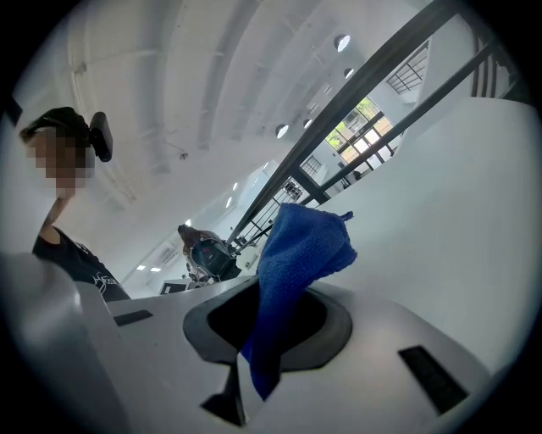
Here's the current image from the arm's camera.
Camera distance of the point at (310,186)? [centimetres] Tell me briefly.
In this image, the depth of the point at (310,186) is roughly 63.3 centimetres.
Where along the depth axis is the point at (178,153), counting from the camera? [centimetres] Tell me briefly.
The camera sees the point at (178,153) at a depth of 265.4 centimetres.
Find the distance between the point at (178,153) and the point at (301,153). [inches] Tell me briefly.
The Euclidean distance from the point at (178,153) to the point at (301,153) measures 139.1 inches.
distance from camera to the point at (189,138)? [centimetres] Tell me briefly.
The depth of the point at (189,138) is 263.7 centimetres.
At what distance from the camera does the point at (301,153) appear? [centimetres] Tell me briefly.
From the viewpoint of this photo, the point at (301,153) is 54.2 centimetres away.
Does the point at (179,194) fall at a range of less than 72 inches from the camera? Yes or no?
no
